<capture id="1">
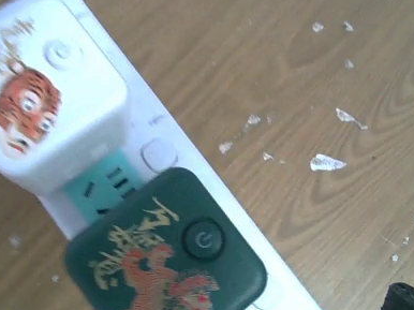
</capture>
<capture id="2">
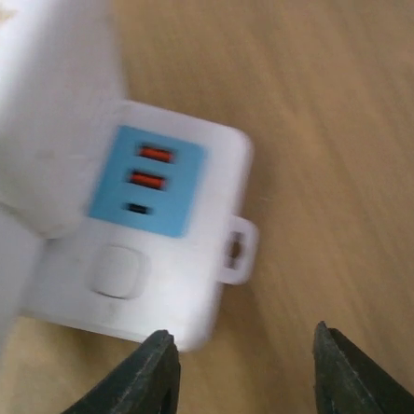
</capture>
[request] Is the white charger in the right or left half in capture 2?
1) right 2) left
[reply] 2
